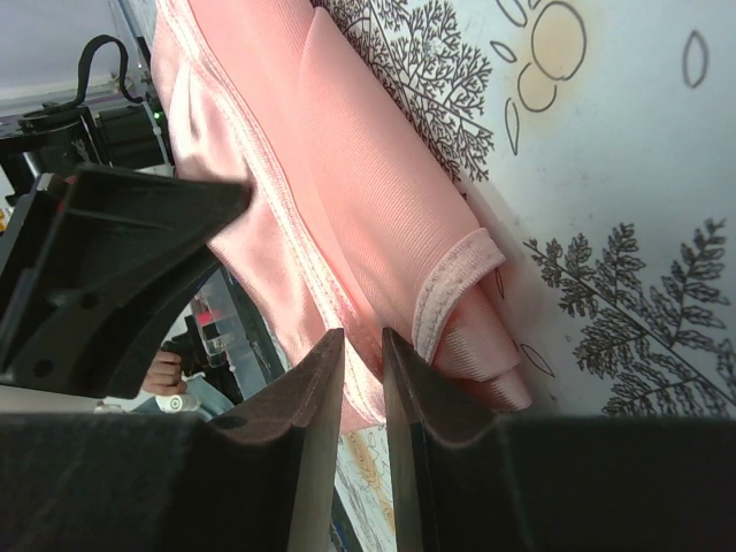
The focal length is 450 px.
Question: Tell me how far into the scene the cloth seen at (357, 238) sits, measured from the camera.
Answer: 12.8 cm

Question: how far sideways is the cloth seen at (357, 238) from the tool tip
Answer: 0.2 cm to the left

